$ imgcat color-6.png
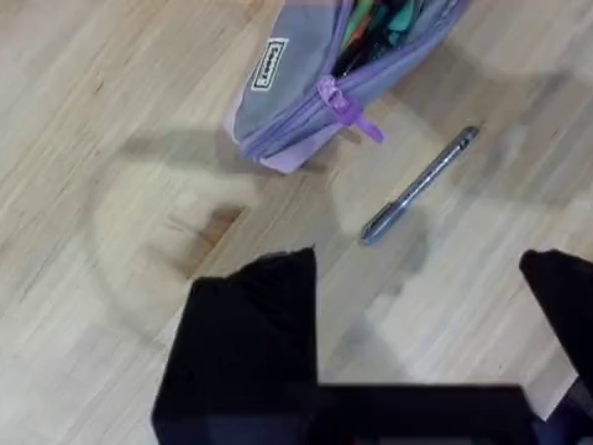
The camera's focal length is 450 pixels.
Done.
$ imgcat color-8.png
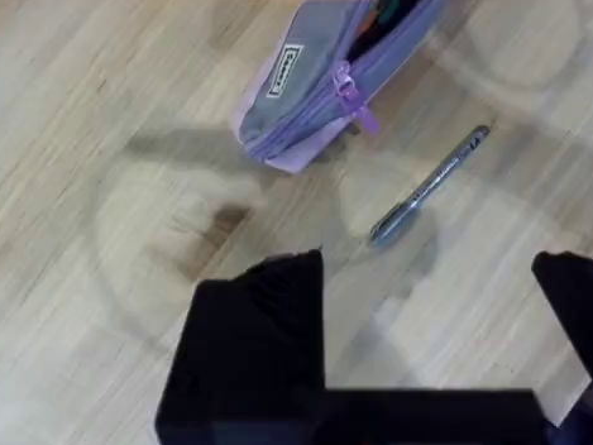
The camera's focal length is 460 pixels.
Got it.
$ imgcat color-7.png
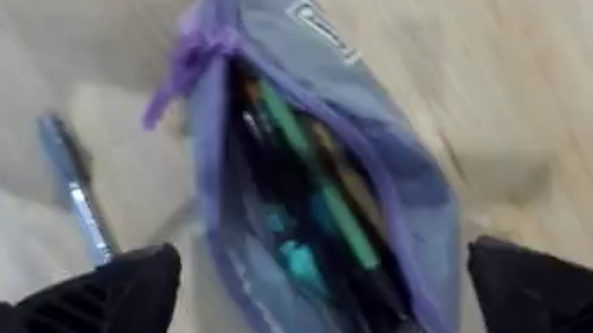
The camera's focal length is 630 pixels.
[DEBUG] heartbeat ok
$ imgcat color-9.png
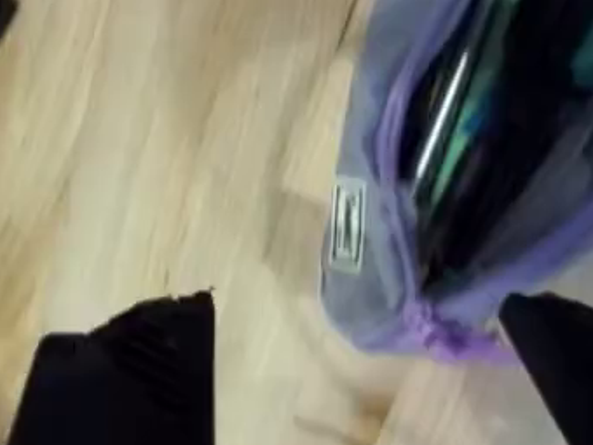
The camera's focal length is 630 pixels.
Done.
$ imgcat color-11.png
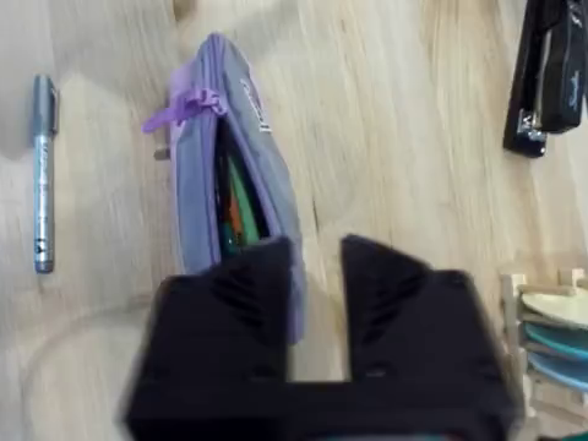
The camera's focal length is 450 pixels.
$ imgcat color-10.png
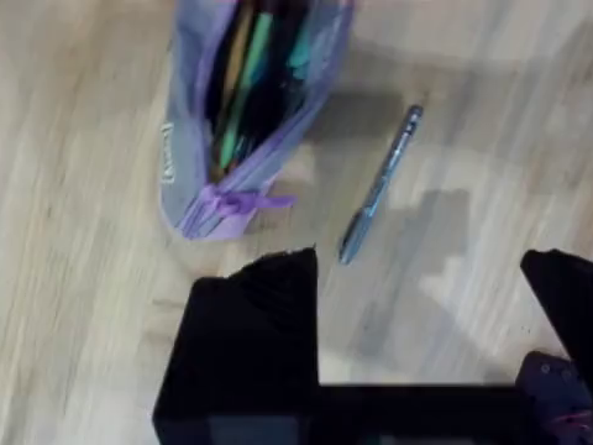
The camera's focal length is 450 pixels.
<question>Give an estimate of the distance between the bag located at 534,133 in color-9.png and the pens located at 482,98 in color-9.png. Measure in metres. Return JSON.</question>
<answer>{"estimate_m": 0.026}</answer>
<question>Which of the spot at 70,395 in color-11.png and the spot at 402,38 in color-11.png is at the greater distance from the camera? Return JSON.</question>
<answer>{"estimate": "spot at 402,38 in color-11.png"}</answer>
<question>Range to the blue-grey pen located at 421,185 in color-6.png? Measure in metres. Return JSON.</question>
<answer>{"estimate_m": 0.392}</answer>
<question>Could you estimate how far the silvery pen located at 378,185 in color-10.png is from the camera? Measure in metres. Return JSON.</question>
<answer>{"estimate_m": 0.375}</answer>
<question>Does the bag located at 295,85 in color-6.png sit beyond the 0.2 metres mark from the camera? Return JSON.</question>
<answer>{"estimate": true}</answer>
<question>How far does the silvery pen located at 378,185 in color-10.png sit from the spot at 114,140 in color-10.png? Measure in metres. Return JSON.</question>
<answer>{"estimate_m": 0.220}</answer>
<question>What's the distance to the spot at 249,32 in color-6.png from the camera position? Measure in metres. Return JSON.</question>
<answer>{"estimate_m": 0.371}</answer>
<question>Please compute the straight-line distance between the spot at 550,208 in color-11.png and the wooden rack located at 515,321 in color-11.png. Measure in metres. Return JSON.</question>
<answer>{"estimate_m": 0.123}</answer>
